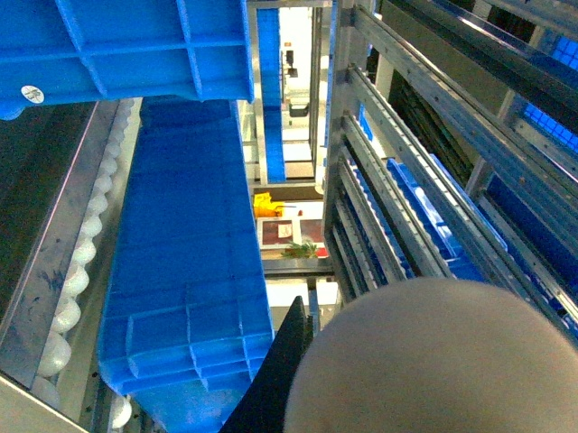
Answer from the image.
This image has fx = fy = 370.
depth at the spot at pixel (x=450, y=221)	57.7 centimetres
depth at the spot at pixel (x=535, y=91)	44.0 centimetres
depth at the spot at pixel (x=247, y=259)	37.5 centimetres
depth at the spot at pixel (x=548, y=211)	38.1 centimetres
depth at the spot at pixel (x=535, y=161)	40.9 centimetres
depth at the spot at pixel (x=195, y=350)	32.1 centimetres
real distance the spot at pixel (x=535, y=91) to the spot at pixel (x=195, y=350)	48.3 centimetres
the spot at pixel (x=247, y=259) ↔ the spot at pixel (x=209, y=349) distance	9.6 centimetres
